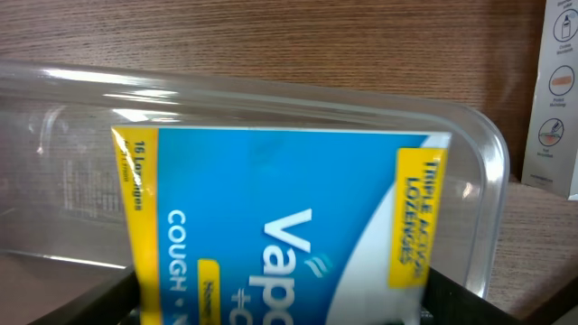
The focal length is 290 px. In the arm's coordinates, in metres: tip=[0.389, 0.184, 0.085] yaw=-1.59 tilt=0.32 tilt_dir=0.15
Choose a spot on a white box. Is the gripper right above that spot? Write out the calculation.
White box: pixel (551, 166)
Going straight down, the gripper lands at: (285, 268)
Offset right in the picture ≈ 0.136 m
Offset up in the picture ≈ 0.025 m
Picture right, in the arm's axes = (cos(yaw), sin(yaw)) = (cos(-1.59), sin(-1.59)) = (-0.019, -1.000)
Picture up, in the arm's axes = (-sin(yaw), cos(yaw)) = (1.000, -0.019)
Move = offset right * picture right + offset up * picture up = 0.136 * (-0.019, -1.000) + 0.025 * (1.000, -0.019) = (0.022, -0.136) m
New position = tip + move = (0.389, 0.184) + (0.022, -0.136) = (0.411, 0.048) m
Distance to move = sqrt(0.022^2 + (-0.136)^2) = 0.138 m
Lined up (within 0.02 m)? 0.138 >= 0.02, so no
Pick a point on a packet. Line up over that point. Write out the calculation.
Packet: pixel (282, 215)
Going straight down, the gripper lands at: (285, 268)
Offset right in the picture ≈ 0.001 m
Offset up in the picture ≈ 0.025 m
Picture right, in the arm's axes = (cos(yaw), sin(yaw)) = (cos(-1.59), sin(-1.59)) = (-0.019, -1.000)
Picture up, in the arm's axes = (-sin(yaw), cos(yaw)) = (1.000, -0.019)
Move = offset right * picture right + offset up * picture up = 0.001 * (-0.019, -1.000) + 0.025 * (1.000, -0.019) = (0.025, -0.001) m
New position = tip + move = (0.389, 0.184) + (0.025, -0.001) = (0.414, 0.183) m
Distance to move = sqrt(0.025^2 + (-0.001)^2) = 0.025 m
Lined up to begin with (within 0.02 m)? 0.025 >= 0.02, so no
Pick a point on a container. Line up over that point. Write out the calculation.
Container: pixel (65, 102)
Going straight down, the gripper lands at: (285, 268)
Offset right in the picture ≈ -0.152 m
Offset up in the picture ≈ 0.061 m
Picture right, in the arm's axes = (cos(yaw), sin(yaw)) = (cos(-1.59), sin(-1.59)) = (-0.019, -1.000)
Picture up, in the arm's axes = (-sin(yaw), cos(yaw)) = (1.000, -0.019)
Move = offset right * picture right + offset up * picture up = -0.152 * (-0.019, -1.000) + 0.061 * (1.000, -0.019) = (0.064, 0.151) m
New position = tip + move = (0.389, 0.184) + (0.064, 0.151) = (0.453, 0.335) m
Distance to move = sqrt(0.064^2 + 0.151^2) = 0.164 m
Lined up to begin with (within 0.02 m)? 0.164 >= 0.02, so no
